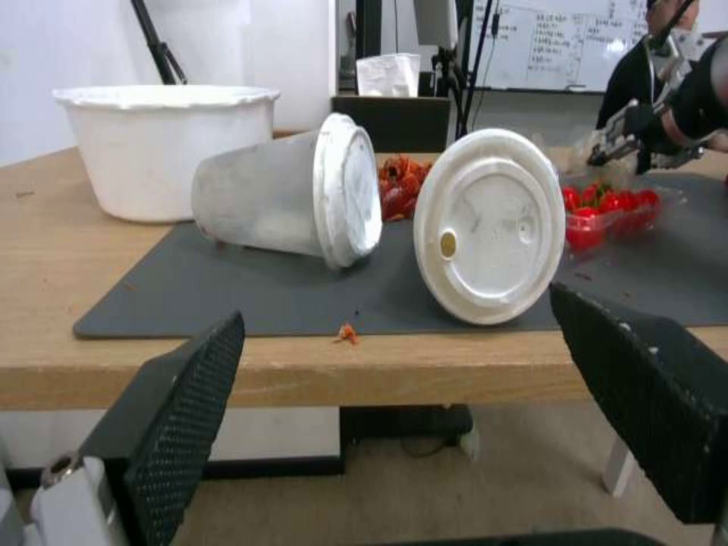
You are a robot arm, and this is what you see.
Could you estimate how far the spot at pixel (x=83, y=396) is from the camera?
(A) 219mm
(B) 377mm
(A)
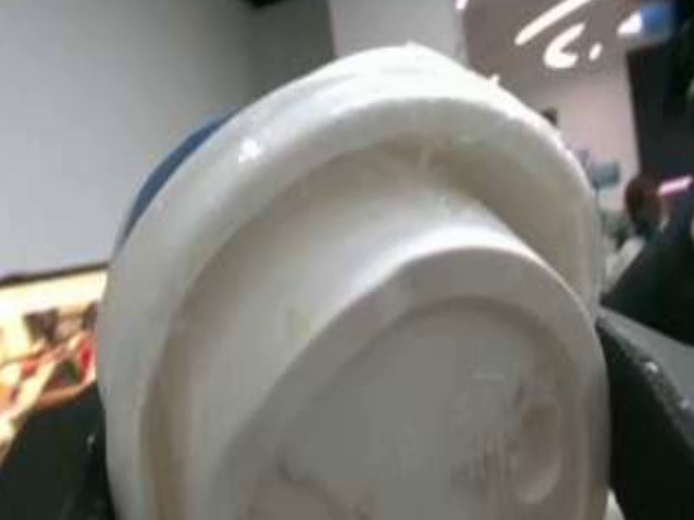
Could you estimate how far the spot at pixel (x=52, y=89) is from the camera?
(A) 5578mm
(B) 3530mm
(B)
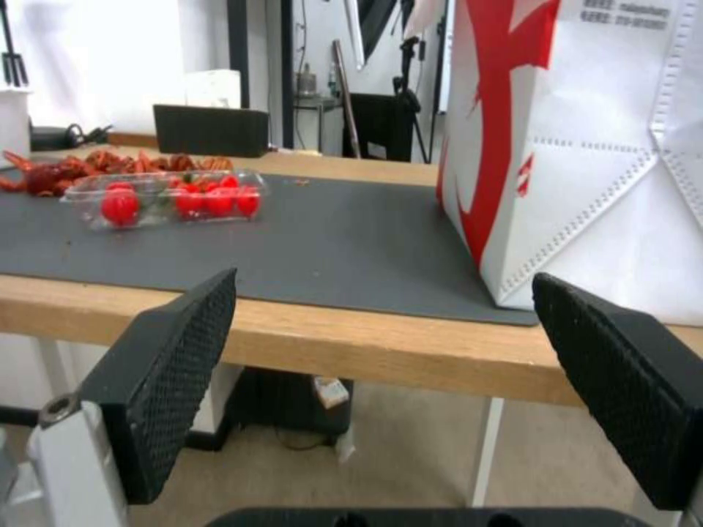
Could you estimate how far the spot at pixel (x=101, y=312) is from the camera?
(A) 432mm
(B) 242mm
(B)
